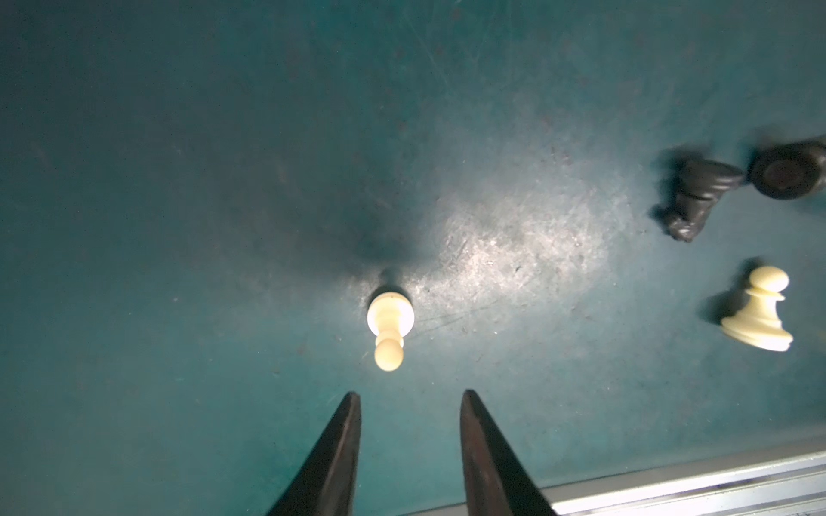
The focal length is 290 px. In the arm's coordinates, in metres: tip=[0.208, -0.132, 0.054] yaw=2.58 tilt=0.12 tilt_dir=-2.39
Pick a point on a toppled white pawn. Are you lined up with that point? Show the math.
Toppled white pawn: at (389, 330)
Going straight down, the gripper lands at: (406, 327)
Error right in the picture ≈ -0.008 m
Error up in the picture ≈ 0.010 m
Picture right, in the arm's axes = (cos(yaw), sin(yaw)) = (cos(2.58), sin(2.58)) = (-0.846, 0.533)
Picture up, in the arm's axes = (-sin(yaw), cos(yaw)) = (-0.533, -0.846)
Move = error right · picture right + error up · picture up = -0.008 · (-0.846, 0.533) + 0.010 · (-0.533, -0.846) = (0.001, -0.013) m
New position = tip + move = (0.208, -0.132) + (0.001, -0.013) = (0.209, -0.145) m
Length of the move = √(0.001² + (-0.013)²) = 0.013 m
Lined up (within 0.02 m)? 0.013 < 0.02, so yes
